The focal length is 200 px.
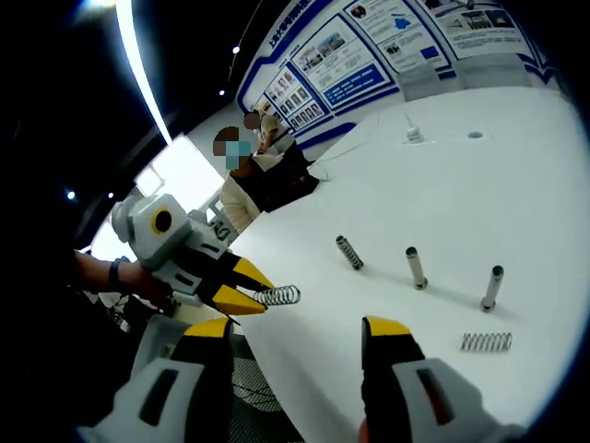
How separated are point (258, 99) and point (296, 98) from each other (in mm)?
1158

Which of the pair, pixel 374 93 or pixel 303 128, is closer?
pixel 374 93

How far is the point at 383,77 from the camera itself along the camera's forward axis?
1.54 metres

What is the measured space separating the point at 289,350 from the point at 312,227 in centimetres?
26.8

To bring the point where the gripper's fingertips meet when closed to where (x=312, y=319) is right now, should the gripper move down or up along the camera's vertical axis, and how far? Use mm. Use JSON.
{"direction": "down", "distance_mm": 60}

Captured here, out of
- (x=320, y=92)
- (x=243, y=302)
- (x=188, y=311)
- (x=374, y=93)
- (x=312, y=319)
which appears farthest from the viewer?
(x=188, y=311)

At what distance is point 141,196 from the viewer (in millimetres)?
3312

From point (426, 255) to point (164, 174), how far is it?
4.73 m

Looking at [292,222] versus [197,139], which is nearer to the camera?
[292,222]

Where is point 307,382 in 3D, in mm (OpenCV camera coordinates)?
(10, 173, 168)

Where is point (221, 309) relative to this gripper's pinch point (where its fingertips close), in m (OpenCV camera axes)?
(-0.075, 0.013, 0.032)

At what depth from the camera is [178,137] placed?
3492 mm

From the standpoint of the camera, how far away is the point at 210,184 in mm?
4033

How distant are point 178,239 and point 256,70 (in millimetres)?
3839

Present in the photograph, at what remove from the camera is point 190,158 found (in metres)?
3.71

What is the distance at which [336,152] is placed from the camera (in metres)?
0.77

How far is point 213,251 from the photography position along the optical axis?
0.672 ft

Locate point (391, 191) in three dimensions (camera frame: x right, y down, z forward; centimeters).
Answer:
(17.7, -7.1, 33.6)

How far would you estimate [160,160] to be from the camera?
3.38 m

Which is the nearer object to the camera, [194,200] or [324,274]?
[324,274]

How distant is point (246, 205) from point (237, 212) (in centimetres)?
6.2

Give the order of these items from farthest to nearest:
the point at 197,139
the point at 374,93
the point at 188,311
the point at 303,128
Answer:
1. the point at 197,139
2. the point at 303,128
3. the point at 188,311
4. the point at 374,93

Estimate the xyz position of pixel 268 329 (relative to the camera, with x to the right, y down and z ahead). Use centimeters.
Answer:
(-4.7, 15.7, 27.3)

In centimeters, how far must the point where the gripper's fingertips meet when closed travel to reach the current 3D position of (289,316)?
16.3

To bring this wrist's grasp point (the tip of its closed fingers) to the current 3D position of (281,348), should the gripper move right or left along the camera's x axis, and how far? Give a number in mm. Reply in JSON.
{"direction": "left", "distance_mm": 27}

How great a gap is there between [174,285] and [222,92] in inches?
184.89

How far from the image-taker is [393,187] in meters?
0.34
